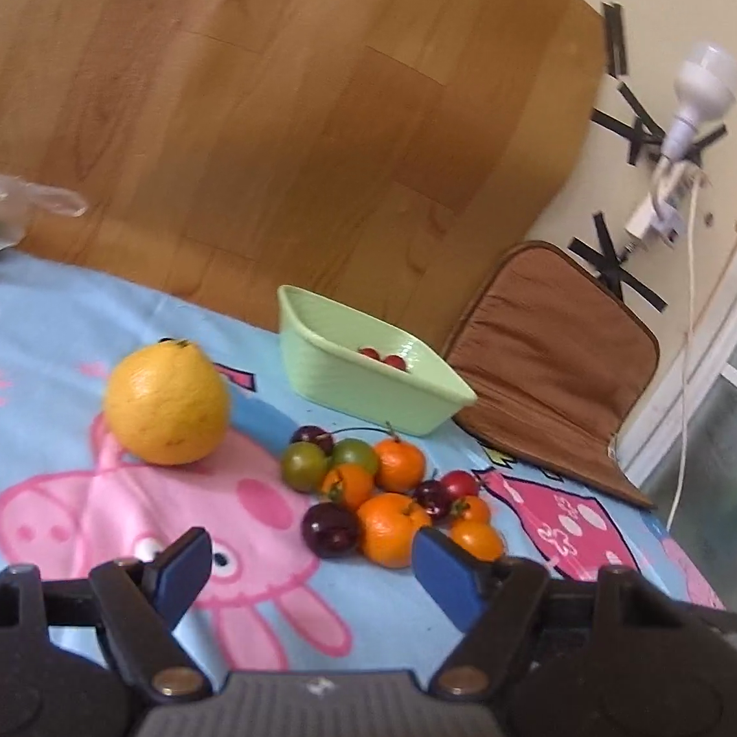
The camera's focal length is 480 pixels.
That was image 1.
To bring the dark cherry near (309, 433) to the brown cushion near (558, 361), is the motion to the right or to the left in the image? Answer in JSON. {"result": "right"}
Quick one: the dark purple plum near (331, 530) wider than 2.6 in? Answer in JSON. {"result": false}
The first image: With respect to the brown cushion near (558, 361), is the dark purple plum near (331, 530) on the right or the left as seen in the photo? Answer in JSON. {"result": "left"}
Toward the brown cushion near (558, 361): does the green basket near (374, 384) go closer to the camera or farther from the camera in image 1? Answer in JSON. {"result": "farther"}
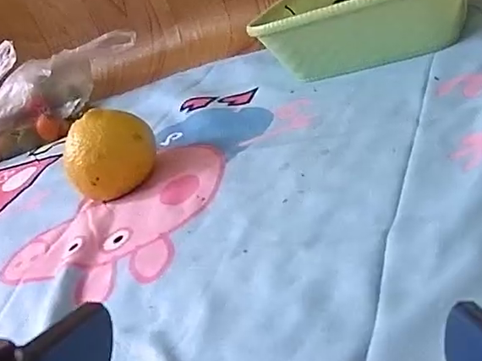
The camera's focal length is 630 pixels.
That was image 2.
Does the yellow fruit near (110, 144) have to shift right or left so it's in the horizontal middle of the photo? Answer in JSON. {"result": "right"}
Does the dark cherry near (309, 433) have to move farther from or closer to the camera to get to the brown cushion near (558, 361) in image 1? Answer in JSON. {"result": "farther"}
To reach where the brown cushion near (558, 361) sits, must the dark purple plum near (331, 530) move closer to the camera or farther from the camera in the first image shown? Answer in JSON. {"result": "farther"}
